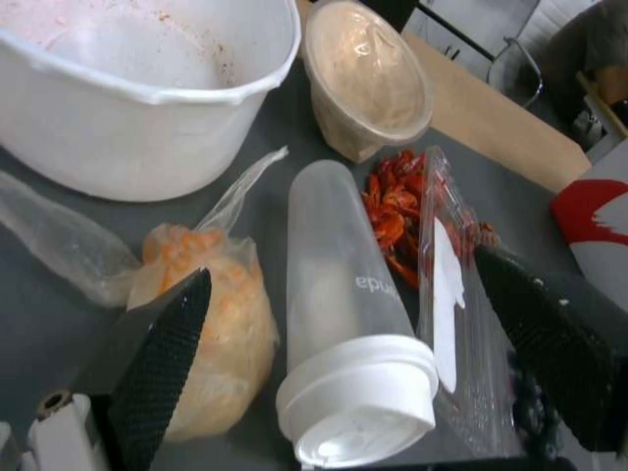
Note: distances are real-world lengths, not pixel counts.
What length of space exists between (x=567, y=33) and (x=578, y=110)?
0.38 meters

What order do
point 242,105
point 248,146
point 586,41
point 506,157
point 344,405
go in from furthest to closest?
point 586,41
point 506,157
point 248,146
point 242,105
point 344,405

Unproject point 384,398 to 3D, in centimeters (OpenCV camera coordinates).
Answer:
(3.3, 5.6, 14.8)

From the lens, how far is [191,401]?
149mm

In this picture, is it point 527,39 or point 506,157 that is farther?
point 527,39

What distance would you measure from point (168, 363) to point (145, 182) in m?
0.15

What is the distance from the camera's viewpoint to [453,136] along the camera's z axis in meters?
0.53

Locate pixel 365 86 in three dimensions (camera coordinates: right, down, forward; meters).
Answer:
(0.065, -0.141, 0.395)

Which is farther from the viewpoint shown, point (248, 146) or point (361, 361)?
point (248, 146)

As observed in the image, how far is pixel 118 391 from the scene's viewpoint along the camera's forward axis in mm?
67

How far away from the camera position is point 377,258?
0.20 meters

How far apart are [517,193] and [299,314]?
50.7cm

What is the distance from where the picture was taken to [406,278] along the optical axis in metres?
0.32

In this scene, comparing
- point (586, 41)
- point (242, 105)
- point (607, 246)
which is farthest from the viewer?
point (586, 41)

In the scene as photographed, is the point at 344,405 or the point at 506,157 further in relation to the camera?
the point at 506,157

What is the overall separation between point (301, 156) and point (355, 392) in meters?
0.22

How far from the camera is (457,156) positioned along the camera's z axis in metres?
0.49

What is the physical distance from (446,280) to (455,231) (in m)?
0.06

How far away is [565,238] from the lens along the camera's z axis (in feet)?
1.76

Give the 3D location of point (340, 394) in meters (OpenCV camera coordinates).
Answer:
(0.013, 0.054, 0.146)

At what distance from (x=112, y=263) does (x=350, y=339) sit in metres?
0.14

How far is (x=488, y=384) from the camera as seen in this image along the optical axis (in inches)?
11.43

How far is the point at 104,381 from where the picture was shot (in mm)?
68
